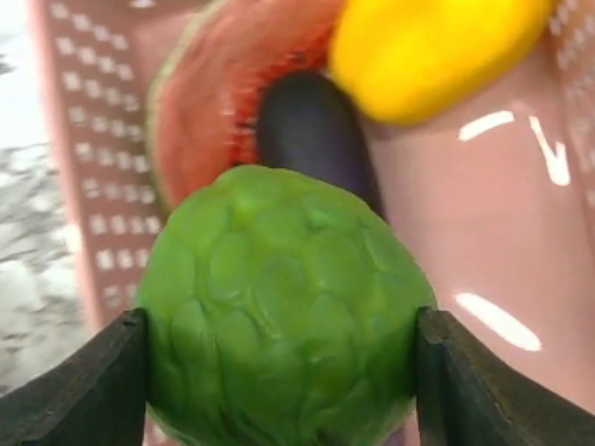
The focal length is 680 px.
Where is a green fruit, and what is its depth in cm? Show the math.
Pixel: (285, 297)
Edge pixels: (139, 294), (411, 355)
Size in the image = √((411 - 139)² + (355 - 294)²) = 279 px
True size ≈ 5.8 cm
Depth = focal length × true size / size in the image = 680 × 5.8 / 279 = 14.1 cm
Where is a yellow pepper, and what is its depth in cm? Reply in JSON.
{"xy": [446, 7], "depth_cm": 25.1}
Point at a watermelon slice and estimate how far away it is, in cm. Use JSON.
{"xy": [269, 28], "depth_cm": 30.0}
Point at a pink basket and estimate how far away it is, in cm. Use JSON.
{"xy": [523, 198], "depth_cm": 30.7}
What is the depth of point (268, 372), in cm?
12.5
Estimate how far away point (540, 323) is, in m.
0.306
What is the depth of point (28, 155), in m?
0.355
